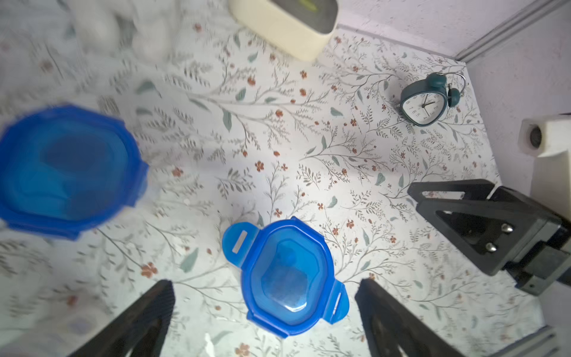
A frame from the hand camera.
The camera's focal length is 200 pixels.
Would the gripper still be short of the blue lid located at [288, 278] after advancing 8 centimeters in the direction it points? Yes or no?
No.

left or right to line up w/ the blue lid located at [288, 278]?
Right.

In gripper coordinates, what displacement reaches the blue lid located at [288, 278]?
Right: 1.4 centimeters, then down: 6.6 centimeters, then forward: 5.7 centimeters.

